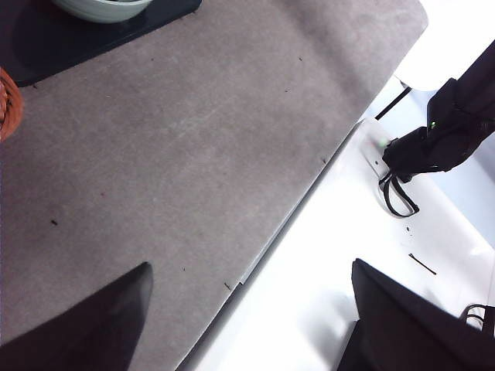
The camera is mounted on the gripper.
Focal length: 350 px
Q1. Is the separation between the bowl at pixel x=98, y=15 and the tool tip below 200 millimetres? Return a boolean.
A1. false

